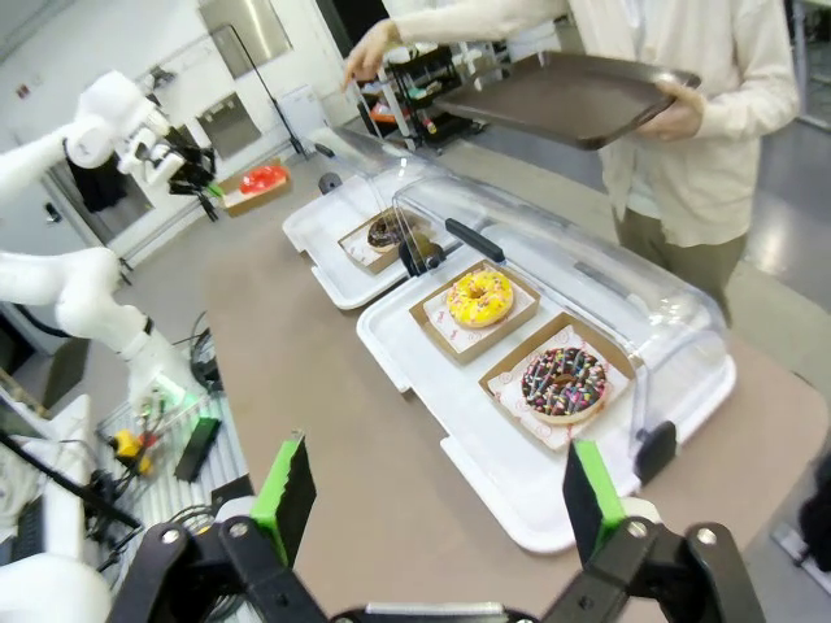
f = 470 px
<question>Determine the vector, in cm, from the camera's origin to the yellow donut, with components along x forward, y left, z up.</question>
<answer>63.4, -8.8, 3.1</answer>
